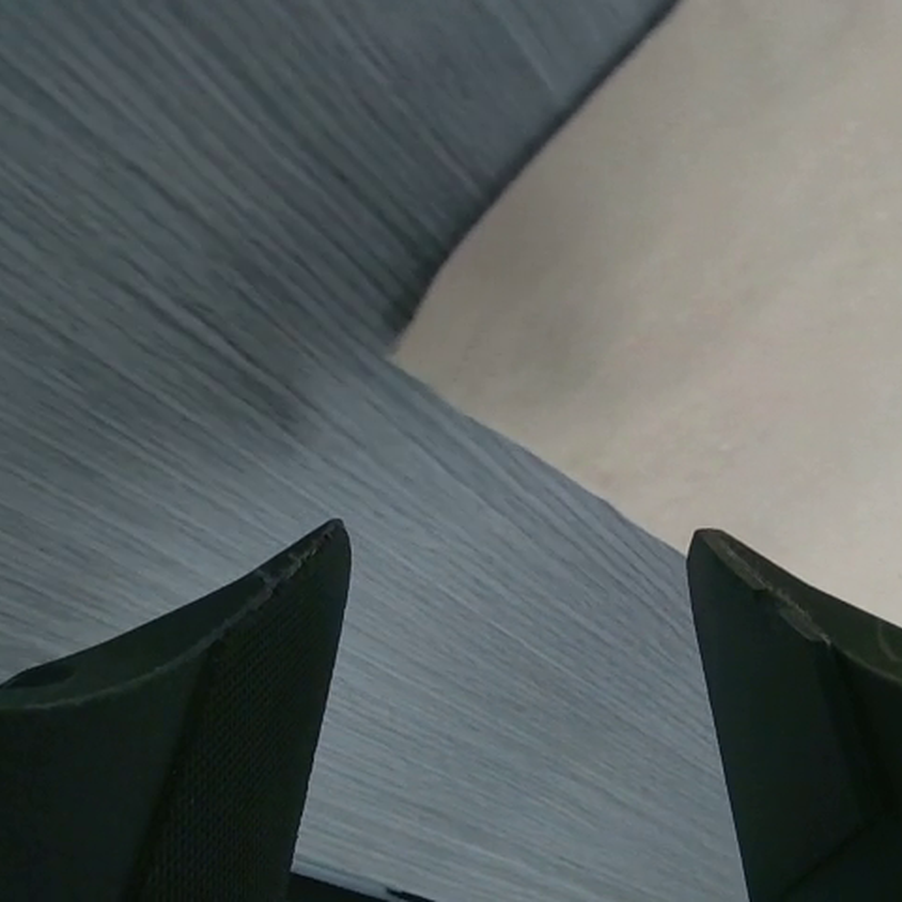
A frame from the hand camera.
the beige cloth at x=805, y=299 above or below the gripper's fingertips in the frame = above
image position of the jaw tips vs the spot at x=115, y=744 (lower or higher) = higher
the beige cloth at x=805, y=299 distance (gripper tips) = 99 millimetres
